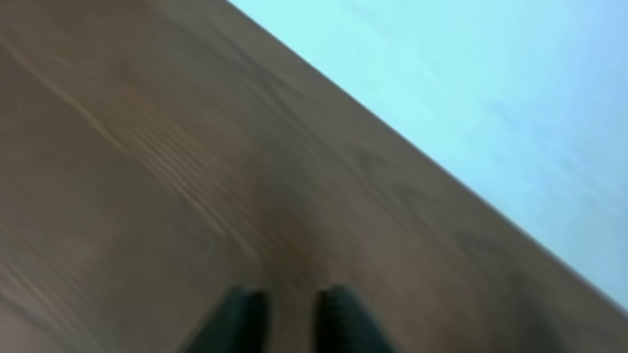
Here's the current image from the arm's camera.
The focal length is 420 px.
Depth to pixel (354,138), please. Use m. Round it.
around 0.67 m
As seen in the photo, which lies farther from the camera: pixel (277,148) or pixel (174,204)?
pixel (277,148)
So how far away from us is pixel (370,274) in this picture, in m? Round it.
around 0.55 m
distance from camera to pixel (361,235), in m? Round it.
around 0.57 m
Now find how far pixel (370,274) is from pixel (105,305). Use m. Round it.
around 0.31 m
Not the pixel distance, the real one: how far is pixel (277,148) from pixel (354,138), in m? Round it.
around 0.14 m
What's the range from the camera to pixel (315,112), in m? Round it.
around 0.66 m
